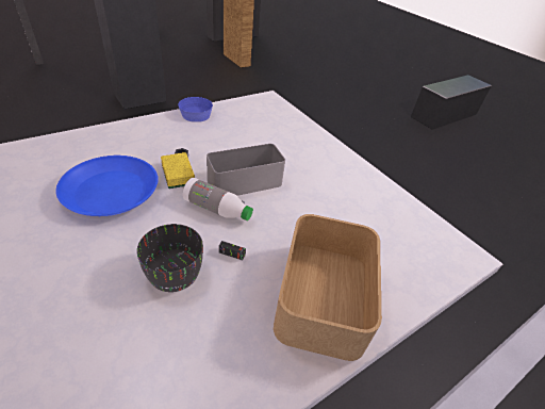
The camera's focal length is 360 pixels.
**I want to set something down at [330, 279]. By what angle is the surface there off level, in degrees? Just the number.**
0

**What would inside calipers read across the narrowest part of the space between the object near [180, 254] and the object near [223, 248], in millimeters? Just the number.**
40

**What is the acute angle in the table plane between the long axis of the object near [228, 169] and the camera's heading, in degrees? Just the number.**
61

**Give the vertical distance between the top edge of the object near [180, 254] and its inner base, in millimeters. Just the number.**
61

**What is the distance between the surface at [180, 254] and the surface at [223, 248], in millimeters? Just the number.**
81

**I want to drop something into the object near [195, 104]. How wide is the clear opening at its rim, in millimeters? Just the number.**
98

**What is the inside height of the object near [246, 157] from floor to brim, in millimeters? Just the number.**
72

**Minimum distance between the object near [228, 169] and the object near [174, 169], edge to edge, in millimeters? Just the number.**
30

